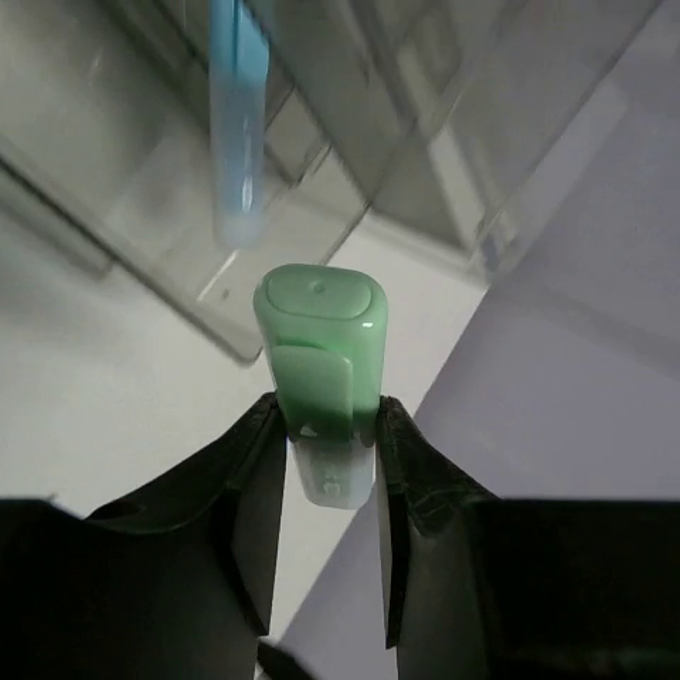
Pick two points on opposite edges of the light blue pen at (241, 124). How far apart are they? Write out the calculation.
True span ≈ 2.2 cm
Endpoints: (210, 124), (264, 124)
Span in the image = 264 − 210 = 54 px
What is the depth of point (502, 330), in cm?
72.0
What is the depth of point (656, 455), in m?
0.603
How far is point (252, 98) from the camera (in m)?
0.220
